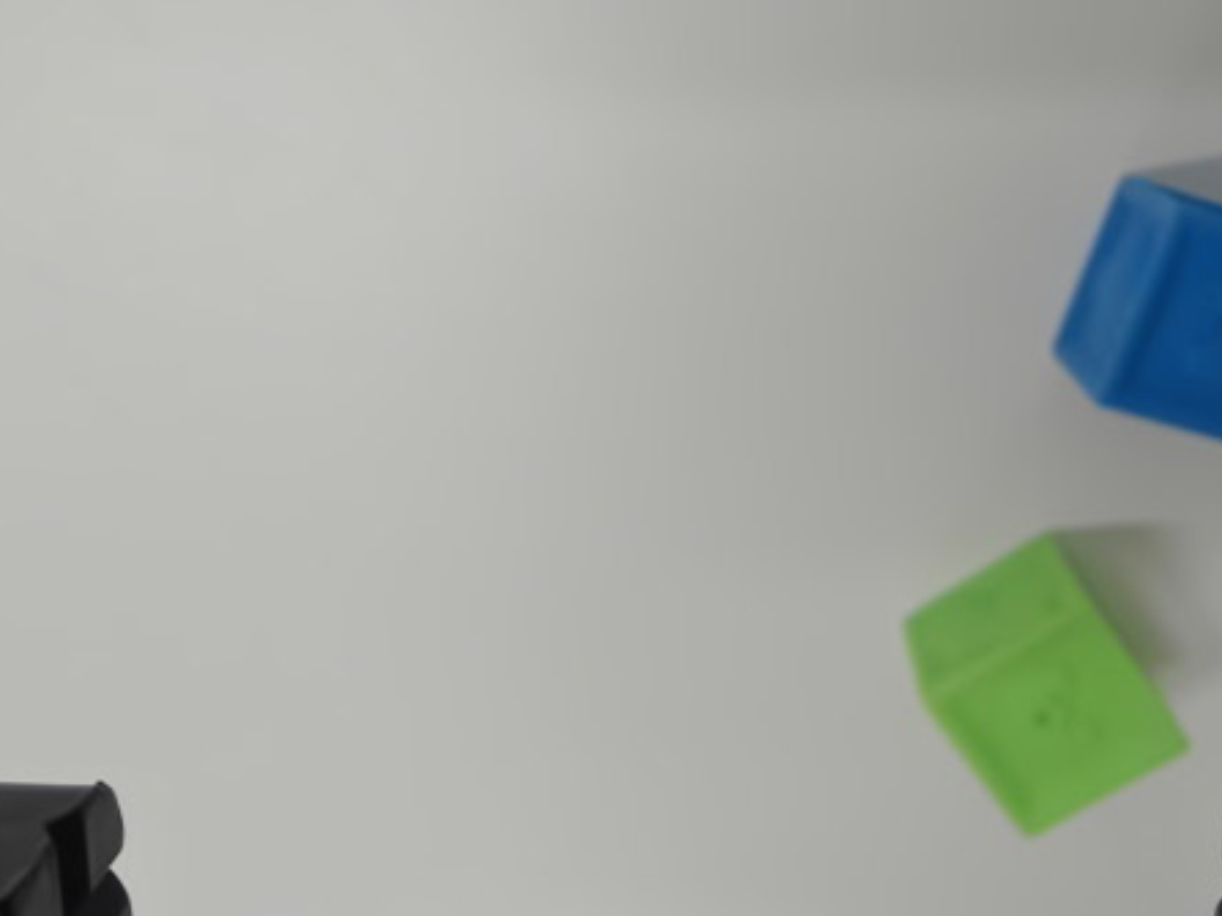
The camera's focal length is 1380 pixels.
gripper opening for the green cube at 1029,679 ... 2.1 in.
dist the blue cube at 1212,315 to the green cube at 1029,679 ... 4.4 in.
